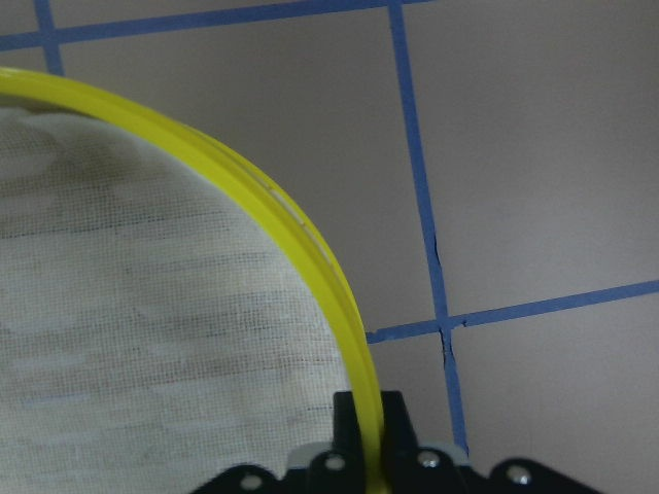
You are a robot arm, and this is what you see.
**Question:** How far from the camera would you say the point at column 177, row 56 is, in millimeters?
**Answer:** 325 millimeters

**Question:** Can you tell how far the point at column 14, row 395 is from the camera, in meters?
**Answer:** 0.177 meters

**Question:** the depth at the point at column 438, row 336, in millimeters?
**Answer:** 358 millimeters

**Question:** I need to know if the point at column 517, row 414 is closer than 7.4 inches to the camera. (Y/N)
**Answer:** N

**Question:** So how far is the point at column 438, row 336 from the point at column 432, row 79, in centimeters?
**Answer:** 18.9 centimeters

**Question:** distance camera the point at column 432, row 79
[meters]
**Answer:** 0.344 meters

